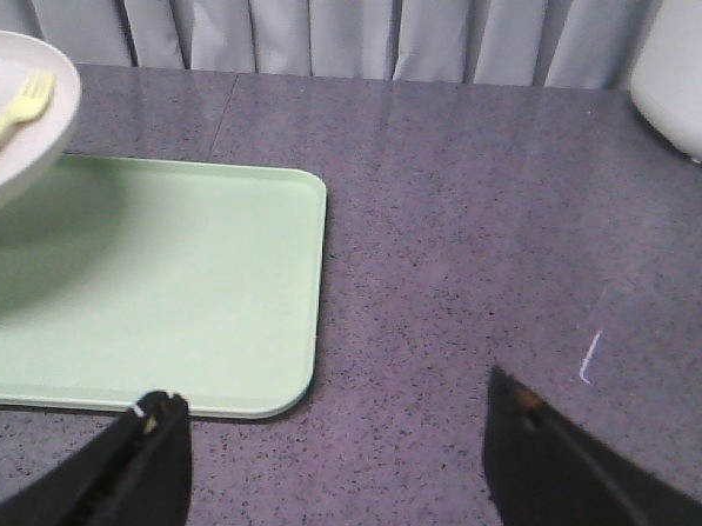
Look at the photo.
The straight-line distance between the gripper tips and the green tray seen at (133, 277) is 0.333 m.
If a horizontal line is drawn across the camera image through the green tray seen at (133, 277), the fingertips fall below it.
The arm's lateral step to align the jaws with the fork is 0.218 m left.
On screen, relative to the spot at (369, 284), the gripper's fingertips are lower.
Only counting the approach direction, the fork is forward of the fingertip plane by 0.339 m.
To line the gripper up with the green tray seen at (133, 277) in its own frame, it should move 0.141 m left and 0.081 m down.
